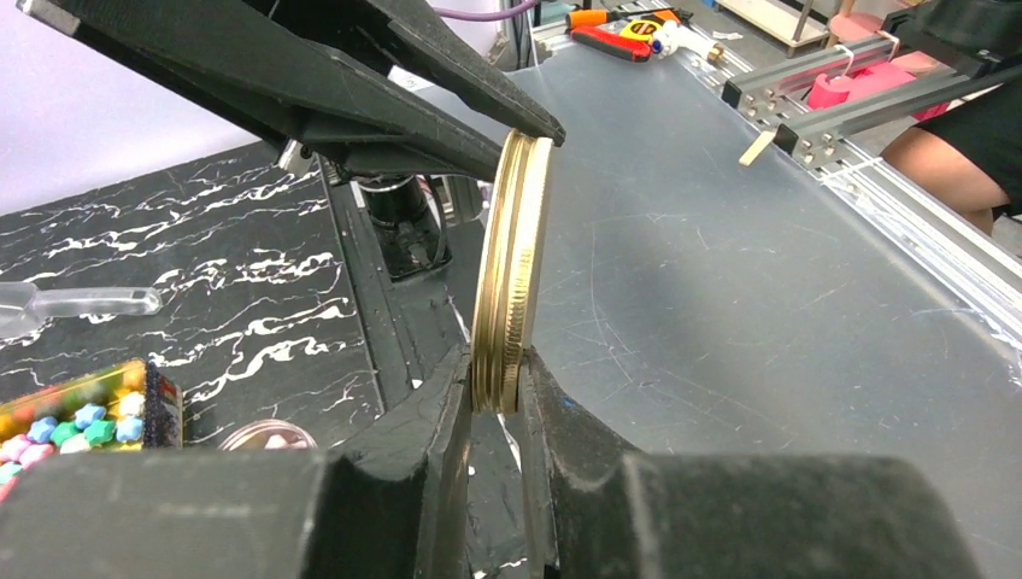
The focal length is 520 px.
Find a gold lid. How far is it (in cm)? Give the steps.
Pixel: (512, 246)
Edges: (492, 410), (526, 135)
Span in pixels = √((526 − 492)² + (410 − 135)²) = 277 px
Physical span ≈ 6.9 cm
Depth = focal length × physical span ÷ span in pixels = 520 × 6.9 ÷ 277 = 13.0 cm
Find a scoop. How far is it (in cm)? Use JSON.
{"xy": [30, 304], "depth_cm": 52.9}
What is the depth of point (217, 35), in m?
0.123
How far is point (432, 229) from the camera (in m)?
0.586
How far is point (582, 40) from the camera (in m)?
0.821
